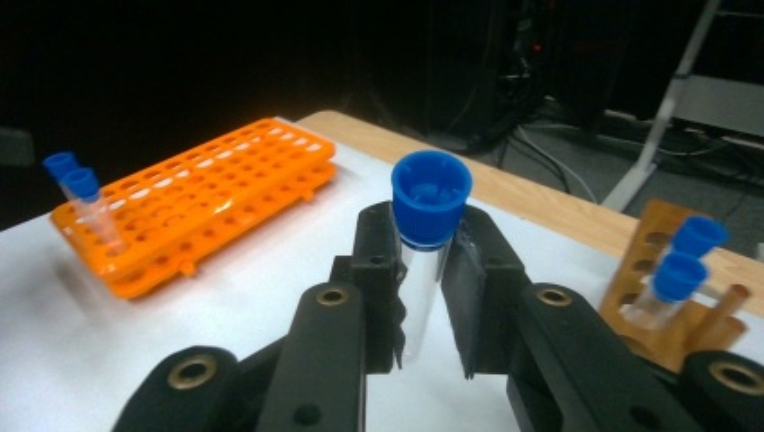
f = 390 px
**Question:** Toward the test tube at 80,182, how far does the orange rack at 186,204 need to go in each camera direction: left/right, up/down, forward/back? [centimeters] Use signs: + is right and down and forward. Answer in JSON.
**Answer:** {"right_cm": -2.7, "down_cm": -1.2, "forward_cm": -8.8}

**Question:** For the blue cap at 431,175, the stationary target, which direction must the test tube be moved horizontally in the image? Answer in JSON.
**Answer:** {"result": "right"}

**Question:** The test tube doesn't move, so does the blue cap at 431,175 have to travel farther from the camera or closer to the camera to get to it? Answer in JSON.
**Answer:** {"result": "farther"}

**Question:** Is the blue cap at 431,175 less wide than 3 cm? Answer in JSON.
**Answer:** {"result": true}

